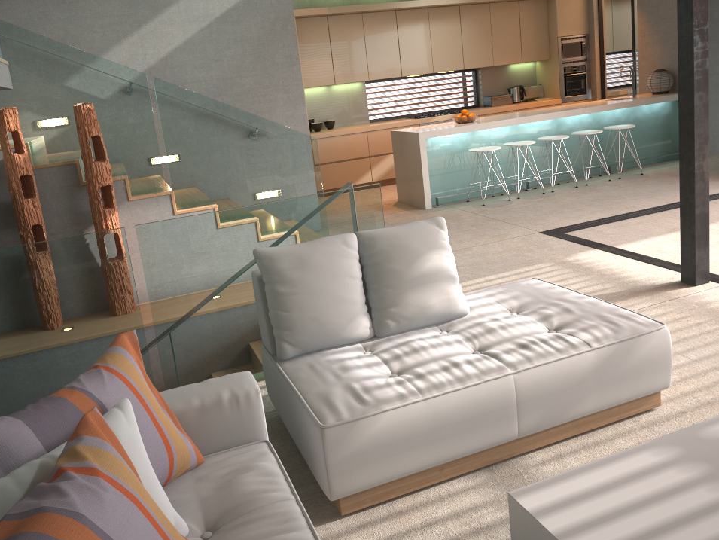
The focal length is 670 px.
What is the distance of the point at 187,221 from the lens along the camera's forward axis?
11.1 ft

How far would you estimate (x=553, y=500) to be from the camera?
208 cm

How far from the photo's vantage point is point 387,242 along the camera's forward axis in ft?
10.2

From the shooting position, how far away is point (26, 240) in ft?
15.8

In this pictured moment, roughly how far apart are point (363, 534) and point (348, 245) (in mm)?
1217

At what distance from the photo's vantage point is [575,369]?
2702 mm

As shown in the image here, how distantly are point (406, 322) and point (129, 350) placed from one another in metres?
1.36

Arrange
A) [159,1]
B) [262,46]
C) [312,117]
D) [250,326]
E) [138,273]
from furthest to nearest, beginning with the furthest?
[312,117], [262,46], [159,1], [138,273], [250,326]

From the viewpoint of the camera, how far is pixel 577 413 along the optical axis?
2.75 meters

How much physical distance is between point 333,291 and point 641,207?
15.5 ft

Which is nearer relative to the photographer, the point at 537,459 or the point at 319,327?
the point at 537,459

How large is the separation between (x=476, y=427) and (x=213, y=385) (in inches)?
39.5

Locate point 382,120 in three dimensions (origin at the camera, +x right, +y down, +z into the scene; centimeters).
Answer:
(35, -231, 1019)

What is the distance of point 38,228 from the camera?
16.1ft

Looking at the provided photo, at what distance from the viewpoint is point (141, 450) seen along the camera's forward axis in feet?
5.97

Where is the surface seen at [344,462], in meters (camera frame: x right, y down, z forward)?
(-0.05, 0.68, 2.41)

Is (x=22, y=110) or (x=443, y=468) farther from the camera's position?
(x=22, y=110)

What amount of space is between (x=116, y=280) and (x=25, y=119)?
2327 millimetres

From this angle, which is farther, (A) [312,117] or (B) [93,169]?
(A) [312,117]

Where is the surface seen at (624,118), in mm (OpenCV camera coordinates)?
(3502, -1997, 8654)

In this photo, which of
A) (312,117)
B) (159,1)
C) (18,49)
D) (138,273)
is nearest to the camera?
(18,49)

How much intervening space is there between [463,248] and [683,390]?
2.94 metres

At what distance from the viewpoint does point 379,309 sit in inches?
122
